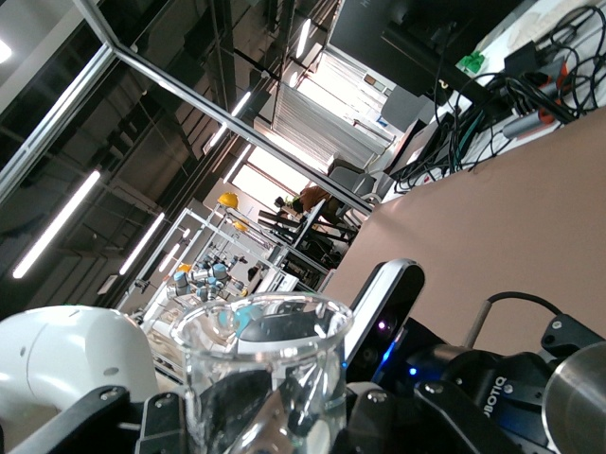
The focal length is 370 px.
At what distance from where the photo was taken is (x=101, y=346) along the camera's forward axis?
0.383 m

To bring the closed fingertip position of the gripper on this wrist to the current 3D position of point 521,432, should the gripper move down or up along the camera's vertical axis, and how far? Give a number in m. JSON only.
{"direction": "down", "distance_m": 0.028}

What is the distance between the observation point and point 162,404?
4.18 inches

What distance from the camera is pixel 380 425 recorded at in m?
0.099

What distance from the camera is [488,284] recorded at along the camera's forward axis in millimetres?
499

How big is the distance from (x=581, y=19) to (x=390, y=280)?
836 millimetres

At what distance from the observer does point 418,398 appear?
0.334ft

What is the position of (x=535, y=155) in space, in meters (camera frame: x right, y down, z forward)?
(0.368, -0.117, 0.580)

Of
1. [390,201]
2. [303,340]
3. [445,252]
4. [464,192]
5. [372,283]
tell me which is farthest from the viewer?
[390,201]

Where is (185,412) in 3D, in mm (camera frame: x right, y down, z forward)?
(-34, 52, 102)

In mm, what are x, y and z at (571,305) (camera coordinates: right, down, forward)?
(264, 76, 359)

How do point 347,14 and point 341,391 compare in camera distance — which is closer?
point 341,391

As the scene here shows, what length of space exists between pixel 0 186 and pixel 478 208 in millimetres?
1442

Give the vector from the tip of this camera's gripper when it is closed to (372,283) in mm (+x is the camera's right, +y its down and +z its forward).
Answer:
(55, -24, 74)

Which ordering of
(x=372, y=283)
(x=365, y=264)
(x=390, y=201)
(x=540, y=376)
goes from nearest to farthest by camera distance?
(x=540, y=376)
(x=372, y=283)
(x=365, y=264)
(x=390, y=201)

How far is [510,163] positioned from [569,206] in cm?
21.7

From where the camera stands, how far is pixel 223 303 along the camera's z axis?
14.1cm

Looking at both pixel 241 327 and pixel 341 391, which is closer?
pixel 341 391

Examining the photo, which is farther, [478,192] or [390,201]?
[390,201]

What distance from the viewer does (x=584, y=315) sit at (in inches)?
13.41

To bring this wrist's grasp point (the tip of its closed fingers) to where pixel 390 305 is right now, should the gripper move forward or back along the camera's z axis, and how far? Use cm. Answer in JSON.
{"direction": "forward", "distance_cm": 5.1}

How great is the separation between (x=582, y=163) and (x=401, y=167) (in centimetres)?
73.3

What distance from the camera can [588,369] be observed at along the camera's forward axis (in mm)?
142

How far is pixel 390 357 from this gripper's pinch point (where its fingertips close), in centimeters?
8.1

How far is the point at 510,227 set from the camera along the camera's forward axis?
20.79 inches

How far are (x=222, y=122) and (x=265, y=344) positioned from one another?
4.352 feet

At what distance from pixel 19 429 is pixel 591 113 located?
2.672 feet
